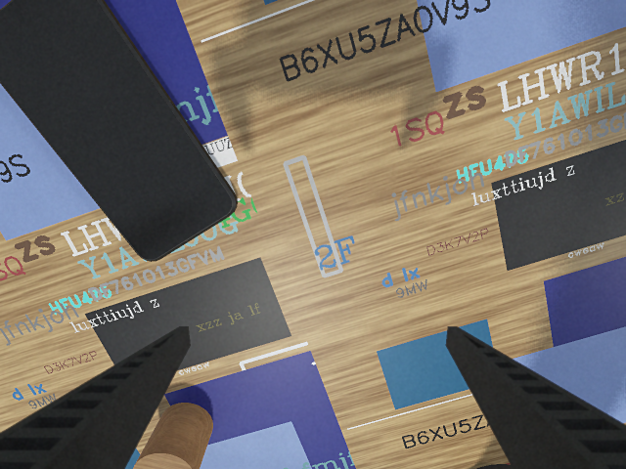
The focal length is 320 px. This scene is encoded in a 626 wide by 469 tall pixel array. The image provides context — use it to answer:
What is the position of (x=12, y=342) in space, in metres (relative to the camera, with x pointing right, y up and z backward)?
(-0.211, -0.076, -0.224)

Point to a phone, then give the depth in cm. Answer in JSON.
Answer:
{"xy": [111, 122], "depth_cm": 17.9}

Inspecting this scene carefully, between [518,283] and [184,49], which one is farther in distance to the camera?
[518,283]

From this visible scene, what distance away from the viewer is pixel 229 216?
203 mm

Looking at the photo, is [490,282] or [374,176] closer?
[374,176]

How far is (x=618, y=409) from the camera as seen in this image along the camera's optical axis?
0.248 meters

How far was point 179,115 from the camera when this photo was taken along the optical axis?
18.0 centimetres

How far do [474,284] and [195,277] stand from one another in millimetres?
190

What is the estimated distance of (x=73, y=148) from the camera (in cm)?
18.2

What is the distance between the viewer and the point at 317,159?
7.65 inches

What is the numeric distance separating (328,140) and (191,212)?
0.094 metres

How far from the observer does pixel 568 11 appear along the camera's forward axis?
0.576 ft

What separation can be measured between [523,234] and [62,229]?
0.298 m

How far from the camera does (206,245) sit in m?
0.207

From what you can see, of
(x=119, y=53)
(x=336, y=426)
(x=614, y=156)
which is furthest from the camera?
(x=336, y=426)

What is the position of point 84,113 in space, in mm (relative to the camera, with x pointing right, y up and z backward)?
(-128, 67, -178)

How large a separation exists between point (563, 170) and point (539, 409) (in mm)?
193

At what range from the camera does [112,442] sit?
64mm

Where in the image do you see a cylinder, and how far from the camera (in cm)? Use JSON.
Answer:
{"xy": [178, 439], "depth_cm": 21.1}
